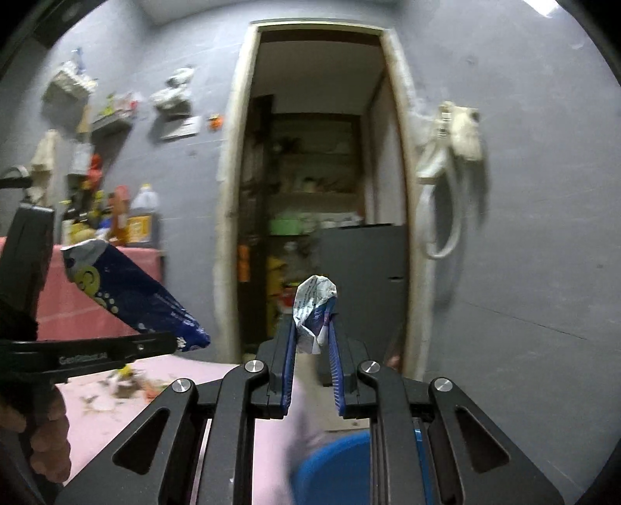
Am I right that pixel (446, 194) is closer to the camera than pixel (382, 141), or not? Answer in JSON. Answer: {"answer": true}
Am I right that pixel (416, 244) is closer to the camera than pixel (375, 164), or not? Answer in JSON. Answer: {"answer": true}
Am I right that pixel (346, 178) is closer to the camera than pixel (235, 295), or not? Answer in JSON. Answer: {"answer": false}
